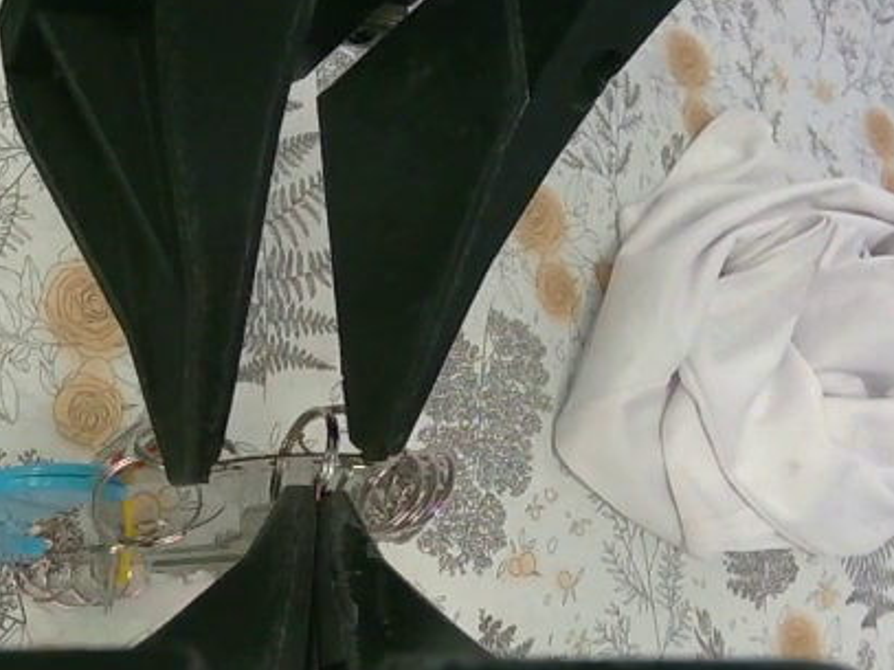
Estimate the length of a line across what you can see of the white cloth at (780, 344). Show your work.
True size ≈ 20.5 cm
Edges: (717, 549), (832, 180)
Size in the image = √((832 - 717)² + (549 - 180)²) = 387 px
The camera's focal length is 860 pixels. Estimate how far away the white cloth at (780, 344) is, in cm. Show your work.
Distance = focal length × true size / size in the image = 860 × 20.5 / 387 = 45.6 cm
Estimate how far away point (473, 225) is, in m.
0.139
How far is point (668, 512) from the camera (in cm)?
43.5
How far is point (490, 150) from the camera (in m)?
0.133
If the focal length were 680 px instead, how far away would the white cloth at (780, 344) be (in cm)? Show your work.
Distance = focal length × true size / size in the image = 680 × 20.5 / 387 = 36.0 cm
